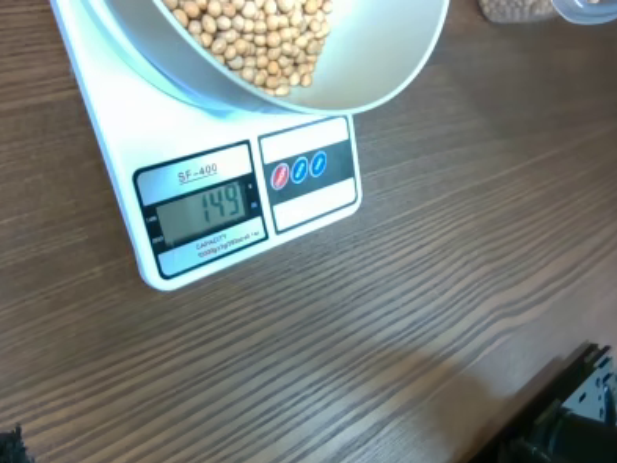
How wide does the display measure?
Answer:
20 mm.
